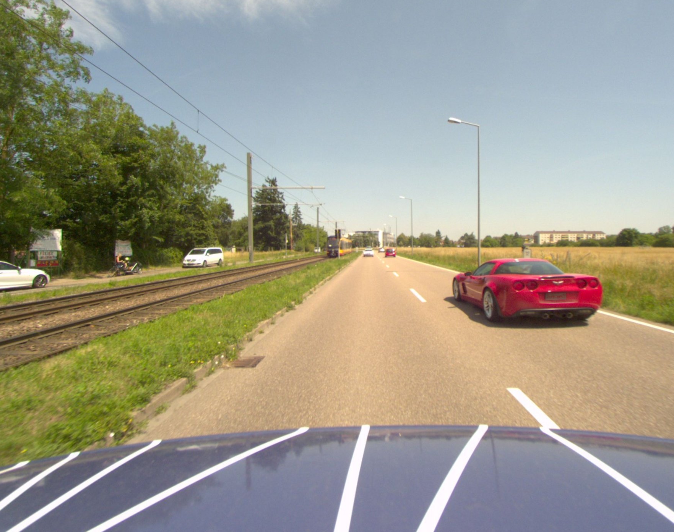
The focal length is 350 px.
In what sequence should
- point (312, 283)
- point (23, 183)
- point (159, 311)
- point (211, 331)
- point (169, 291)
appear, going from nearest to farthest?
point (211, 331) < point (159, 311) < point (312, 283) < point (169, 291) < point (23, 183)

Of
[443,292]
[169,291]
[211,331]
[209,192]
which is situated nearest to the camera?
[211,331]

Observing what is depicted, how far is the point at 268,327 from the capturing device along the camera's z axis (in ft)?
24.1

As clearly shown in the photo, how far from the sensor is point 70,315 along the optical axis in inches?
410

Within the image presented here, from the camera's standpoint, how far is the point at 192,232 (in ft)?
118

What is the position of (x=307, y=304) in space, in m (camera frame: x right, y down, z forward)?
(-0.82, 1.14, 10.67)

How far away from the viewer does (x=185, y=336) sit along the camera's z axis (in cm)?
637

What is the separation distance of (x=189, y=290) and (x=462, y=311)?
38.1ft

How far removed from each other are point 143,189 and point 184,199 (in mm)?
10997

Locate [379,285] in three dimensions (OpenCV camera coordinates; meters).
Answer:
(1.93, 0.82, 14.90)

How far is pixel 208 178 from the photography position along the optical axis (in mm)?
38330

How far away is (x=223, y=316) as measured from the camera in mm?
7940

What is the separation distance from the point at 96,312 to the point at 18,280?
9274 millimetres

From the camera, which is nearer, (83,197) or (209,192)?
(83,197)

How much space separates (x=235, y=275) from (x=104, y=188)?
10.8m

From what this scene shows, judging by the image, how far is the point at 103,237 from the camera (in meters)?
26.5

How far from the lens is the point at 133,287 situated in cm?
1693

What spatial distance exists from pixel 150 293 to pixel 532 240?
14795mm

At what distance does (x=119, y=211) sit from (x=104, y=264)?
4160 mm

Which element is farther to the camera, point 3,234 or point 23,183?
point 3,234

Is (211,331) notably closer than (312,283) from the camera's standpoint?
Yes

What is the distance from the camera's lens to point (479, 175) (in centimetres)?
1858

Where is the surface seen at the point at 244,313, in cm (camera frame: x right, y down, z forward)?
(-201, 106, 807)
